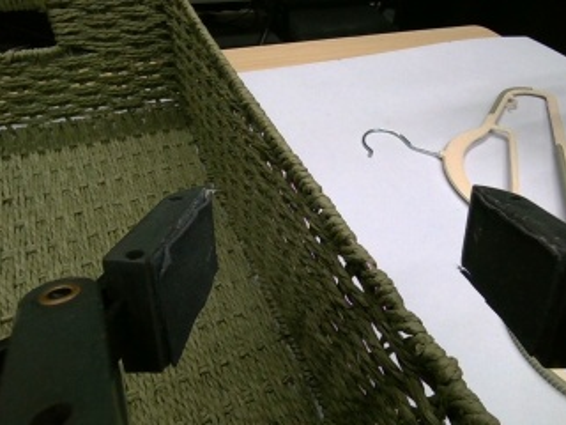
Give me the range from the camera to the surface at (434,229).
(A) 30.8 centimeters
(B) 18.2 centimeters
(A) 30.8 centimeters
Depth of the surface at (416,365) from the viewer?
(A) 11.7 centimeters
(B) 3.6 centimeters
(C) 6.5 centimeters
(A) 11.7 centimeters
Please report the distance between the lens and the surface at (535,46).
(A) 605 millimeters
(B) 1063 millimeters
(A) 605 millimeters
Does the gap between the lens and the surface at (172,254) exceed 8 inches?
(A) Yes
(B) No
(B) No
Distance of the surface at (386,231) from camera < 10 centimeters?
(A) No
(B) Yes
(A) No
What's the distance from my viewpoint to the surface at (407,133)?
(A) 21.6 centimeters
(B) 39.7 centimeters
(B) 39.7 centimeters
